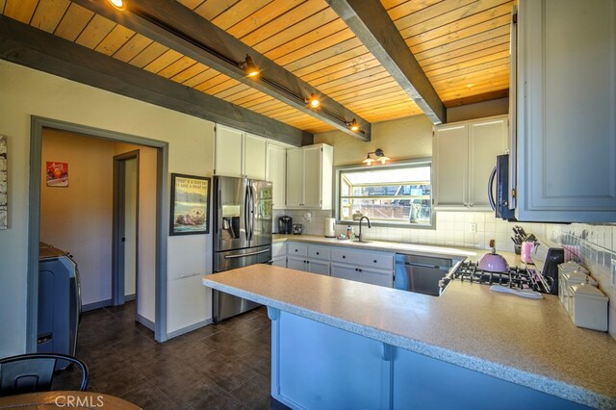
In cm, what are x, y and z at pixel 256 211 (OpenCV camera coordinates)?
(-70, 9, 369)

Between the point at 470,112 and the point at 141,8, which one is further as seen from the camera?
the point at 470,112

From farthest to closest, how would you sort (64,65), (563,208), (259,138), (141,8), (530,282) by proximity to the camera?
(259,138), (64,65), (530,282), (141,8), (563,208)

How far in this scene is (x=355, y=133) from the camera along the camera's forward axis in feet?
12.2

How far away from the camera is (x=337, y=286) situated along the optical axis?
1563mm

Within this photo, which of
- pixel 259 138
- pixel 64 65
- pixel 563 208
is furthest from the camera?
pixel 259 138

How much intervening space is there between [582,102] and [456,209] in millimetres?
2321

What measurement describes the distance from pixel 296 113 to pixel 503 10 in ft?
8.00

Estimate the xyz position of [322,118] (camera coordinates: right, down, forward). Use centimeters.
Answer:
(17, -98, 310)

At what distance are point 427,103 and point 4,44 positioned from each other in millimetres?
3343

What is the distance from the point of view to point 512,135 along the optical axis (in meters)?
1.19

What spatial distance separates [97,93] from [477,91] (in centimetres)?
371

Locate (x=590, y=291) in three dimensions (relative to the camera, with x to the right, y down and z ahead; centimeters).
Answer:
(112, 34, 108)

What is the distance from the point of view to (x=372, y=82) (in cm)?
271

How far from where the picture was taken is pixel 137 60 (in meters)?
2.39

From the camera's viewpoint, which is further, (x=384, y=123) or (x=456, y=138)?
(x=384, y=123)

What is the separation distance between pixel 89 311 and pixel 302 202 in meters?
3.25

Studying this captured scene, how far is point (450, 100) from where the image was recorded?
321cm

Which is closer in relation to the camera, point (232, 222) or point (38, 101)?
point (38, 101)

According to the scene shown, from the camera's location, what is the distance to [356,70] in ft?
8.13

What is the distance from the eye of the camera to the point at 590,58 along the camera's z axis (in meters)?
0.91

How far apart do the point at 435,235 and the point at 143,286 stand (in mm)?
3649

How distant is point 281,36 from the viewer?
1.98 meters
